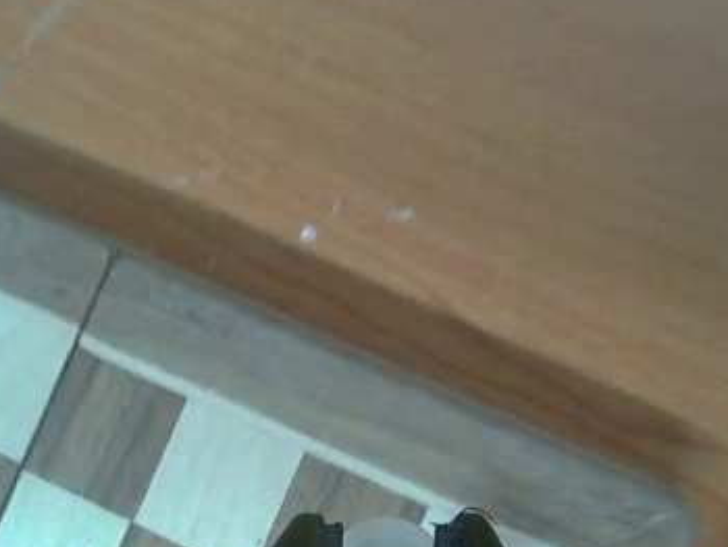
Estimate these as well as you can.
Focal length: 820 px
I'm wondering how far the spot at pixel <625, 113> is from the spot at pixel <512, 342>.
(1) 0.065 m (2) 0.033 m
Answer:
(1) 0.065 m
From where this photo was taken, how far away is the spot at pixel <625, 113>?
(1) 0.205 m (2) 0.106 m (3) 0.394 m (4) 0.758 m
Answer:
(1) 0.205 m
Please tell me the depth of the spot at pixel <512, 342> as seen from the camera.
(1) 0.203 m (2) 0.325 m
Answer:
(1) 0.203 m
I'd like the distance from the camera to the spot at pixel <36, 304>.
(1) 0.191 m (2) 0.123 m
Answer:
(1) 0.191 m
What's the depth of the spot at pixel <138, 219> in this frame?
(1) 0.033 m (2) 0.216 m (3) 0.116 m (4) 0.062 m
Answer:
(2) 0.216 m
distance from camera to the spot at pixel <94, 107>?
(1) 0.105 m (2) 0.462 m (3) 0.221 m (4) 0.050 m
Answer:
(3) 0.221 m
